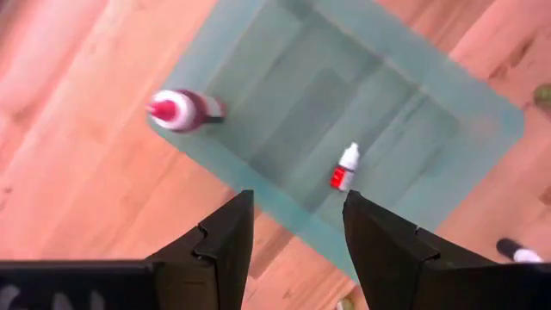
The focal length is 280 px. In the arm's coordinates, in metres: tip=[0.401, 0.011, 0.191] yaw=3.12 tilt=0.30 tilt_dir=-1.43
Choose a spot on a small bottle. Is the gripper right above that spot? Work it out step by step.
Small bottle: pixel (345, 170)
Where the gripper would land: (297, 167)
Offset right in the picture: about 0.046 m
Offset up in the picture: about -0.001 m
Picture right, in the arm's axes = (cos(yaw), sin(yaw)) = (cos(3.12), sin(3.12)) = (-1.000, 0.022)
Picture up, in the arm's axes = (-sin(yaw), cos(yaw)) = (-0.022, -1.000)
Move = offset right * picture right + offset up * picture up = 0.046 * (-1.000, 0.022) + (-0.001) * (-0.022, -1.000) = (-0.046, 0.002) m
New position = tip + move = (0.401, 0.011) + (-0.046, 0.002) = (0.355, 0.013) m
Length of the move = sqrt((-0.046)^2 + 0.002^2) = 0.046 m
Lined up (within 0.02 m)? 0.046 >= 0.02, so no
